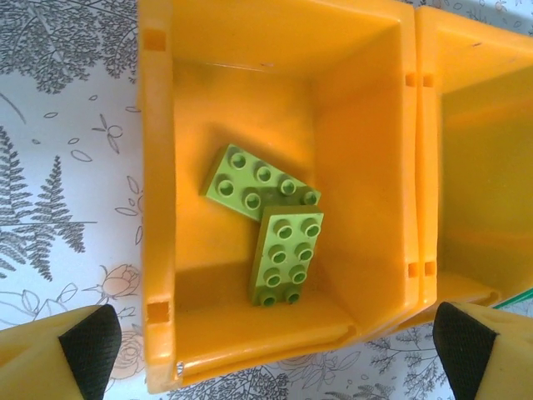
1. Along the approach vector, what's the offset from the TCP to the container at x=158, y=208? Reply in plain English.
1.0 inches.
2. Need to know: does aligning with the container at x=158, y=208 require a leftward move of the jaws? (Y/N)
Y
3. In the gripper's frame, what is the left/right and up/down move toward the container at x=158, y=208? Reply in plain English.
The gripper should go 1.5 inches to the left and 0.9 inches up.
